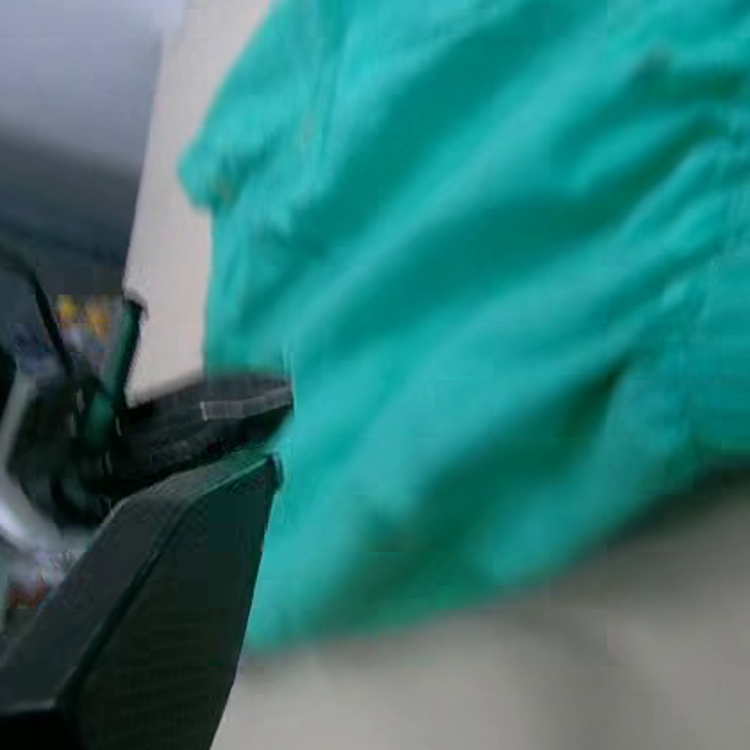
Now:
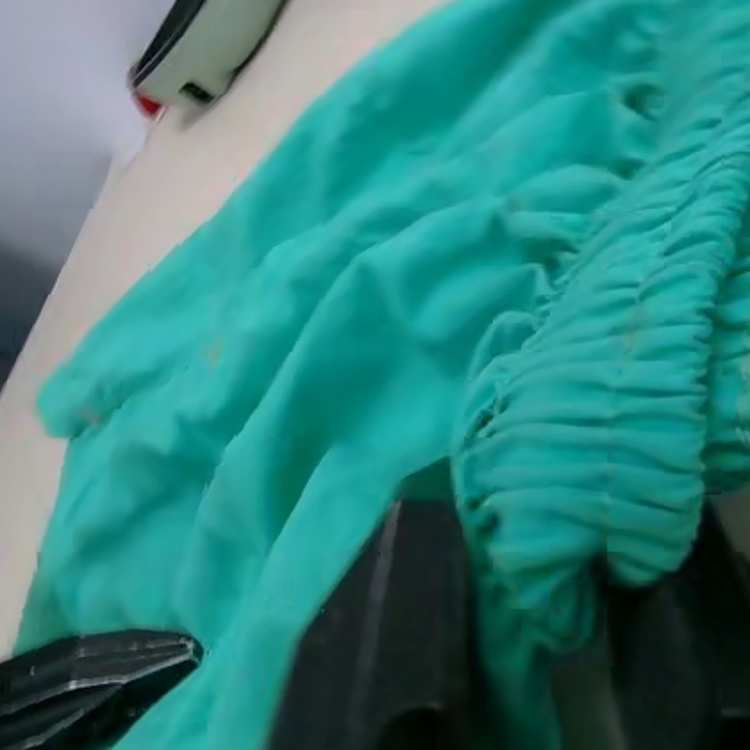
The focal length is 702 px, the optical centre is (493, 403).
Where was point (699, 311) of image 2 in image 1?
moved
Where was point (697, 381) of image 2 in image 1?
moved
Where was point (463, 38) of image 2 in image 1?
out of view
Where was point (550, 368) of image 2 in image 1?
moved
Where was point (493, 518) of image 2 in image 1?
moved
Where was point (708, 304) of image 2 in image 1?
moved
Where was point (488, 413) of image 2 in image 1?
moved
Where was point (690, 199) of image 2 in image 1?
moved
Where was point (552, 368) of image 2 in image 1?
moved
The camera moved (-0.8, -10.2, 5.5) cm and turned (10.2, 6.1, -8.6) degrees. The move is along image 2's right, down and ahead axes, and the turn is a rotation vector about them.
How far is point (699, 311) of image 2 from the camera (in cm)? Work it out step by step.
In image 1: it moved, so can't triangulate
Estimated depth: about 6.8 cm
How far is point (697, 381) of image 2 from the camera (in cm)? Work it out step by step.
In image 1: it moved, so can't triangulate
Estimated depth: about 6.5 cm
